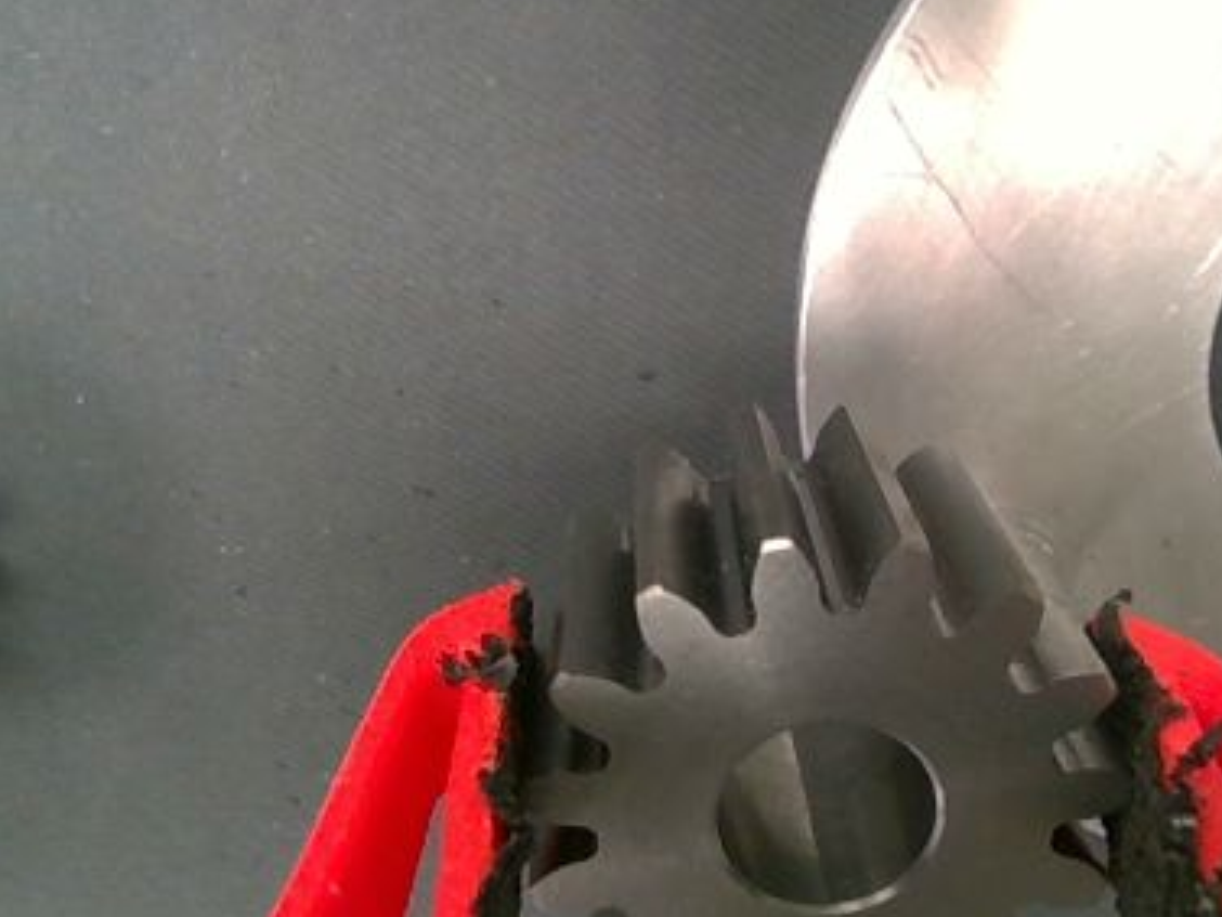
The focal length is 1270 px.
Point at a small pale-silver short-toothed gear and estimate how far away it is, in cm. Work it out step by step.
Location: (817, 762)
Edge pixels: (552, 698), (1119, 771)
Size in pixels = √((1119 - 552)² + (771 - 698)²) = 572 px
Physical size ≈ 3.8 cm
Depth = focal length × physical size / size in pixels = 1270 × 3.8 / 572 = 8.4 cm
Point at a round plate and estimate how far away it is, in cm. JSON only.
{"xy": [1158, 34], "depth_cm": 12.2}
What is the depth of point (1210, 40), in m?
0.122
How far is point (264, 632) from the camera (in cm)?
15.0
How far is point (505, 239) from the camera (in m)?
0.136
